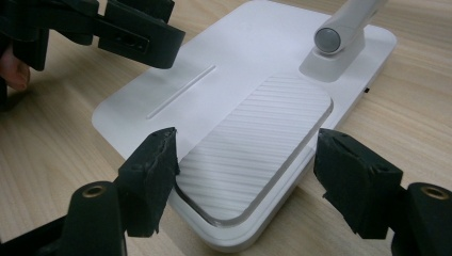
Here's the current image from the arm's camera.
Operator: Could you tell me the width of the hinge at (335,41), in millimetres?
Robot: 12 mm
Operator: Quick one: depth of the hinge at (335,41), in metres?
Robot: 0.113 m
